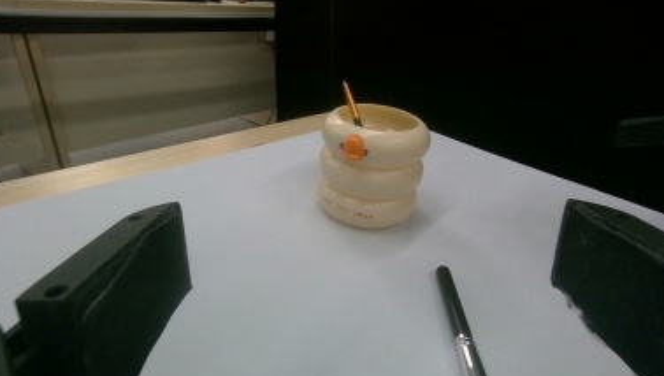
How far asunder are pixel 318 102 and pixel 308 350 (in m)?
1.466

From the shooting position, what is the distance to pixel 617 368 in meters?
0.253

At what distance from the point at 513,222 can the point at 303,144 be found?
0.941 feet

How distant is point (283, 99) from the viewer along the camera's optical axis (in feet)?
5.162

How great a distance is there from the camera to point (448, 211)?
0.415m

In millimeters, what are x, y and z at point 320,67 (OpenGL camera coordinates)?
(-46, 488, -1548)

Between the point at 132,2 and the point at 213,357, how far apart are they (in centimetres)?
130.5

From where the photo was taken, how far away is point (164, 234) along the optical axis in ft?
0.242

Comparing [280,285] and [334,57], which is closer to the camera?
[280,285]

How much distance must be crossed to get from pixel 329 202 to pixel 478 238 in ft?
0.496

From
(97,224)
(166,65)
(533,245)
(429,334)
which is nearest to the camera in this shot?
(429,334)

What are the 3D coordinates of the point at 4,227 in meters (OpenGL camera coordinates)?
(-0.276, -0.033, -0.319)

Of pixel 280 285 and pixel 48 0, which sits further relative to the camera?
pixel 48 0

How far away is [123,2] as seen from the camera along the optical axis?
1162 millimetres

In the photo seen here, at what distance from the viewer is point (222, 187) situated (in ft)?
1.357

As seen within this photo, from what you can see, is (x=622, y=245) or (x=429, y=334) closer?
(x=622, y=245)

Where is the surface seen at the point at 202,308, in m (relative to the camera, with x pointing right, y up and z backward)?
(-0.090, -0.084, -0.265)

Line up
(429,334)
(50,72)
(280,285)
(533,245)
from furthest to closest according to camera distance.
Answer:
(50,72) → (533,245) → (280,285) → (429,334)

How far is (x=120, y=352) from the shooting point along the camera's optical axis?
61 mm

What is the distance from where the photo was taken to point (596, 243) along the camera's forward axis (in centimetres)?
7.7

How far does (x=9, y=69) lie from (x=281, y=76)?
864mm

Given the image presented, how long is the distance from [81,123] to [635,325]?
1.616m

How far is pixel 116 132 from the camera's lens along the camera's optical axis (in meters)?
1.452
